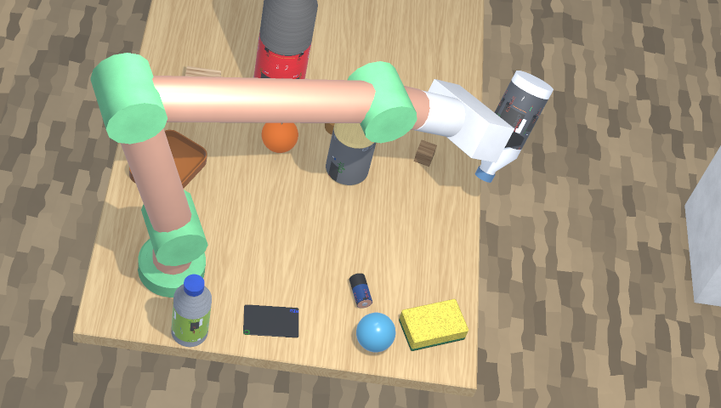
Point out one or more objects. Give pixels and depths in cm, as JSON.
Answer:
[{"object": "sponge", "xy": [433, 325], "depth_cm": 202.9}, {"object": "bottle", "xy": [191, 312], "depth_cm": 189.7}]

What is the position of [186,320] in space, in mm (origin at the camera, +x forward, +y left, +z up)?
(1912, 255, -170)

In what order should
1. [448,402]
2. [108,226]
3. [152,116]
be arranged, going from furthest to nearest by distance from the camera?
1. [448,402]
2. [108,226]
3. [152,116]

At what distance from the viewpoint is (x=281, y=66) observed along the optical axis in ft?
7.111

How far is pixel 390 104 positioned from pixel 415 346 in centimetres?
41.3

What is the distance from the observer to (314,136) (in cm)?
225.4

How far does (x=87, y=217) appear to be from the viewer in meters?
2.943

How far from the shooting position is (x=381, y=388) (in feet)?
9.189

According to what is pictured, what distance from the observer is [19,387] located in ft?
8.772

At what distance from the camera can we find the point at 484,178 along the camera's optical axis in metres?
2.072

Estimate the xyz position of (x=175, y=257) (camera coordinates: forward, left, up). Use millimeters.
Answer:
(1943, 276, -81)

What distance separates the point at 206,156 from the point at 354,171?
24.8cm

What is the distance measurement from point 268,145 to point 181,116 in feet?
1.647

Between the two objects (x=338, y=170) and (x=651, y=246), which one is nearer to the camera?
(x=338, y=170)

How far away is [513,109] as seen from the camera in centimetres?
201.6

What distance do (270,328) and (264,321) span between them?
15 mm

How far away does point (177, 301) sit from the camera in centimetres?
190.1

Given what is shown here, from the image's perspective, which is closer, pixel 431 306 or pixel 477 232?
pixel 431 306
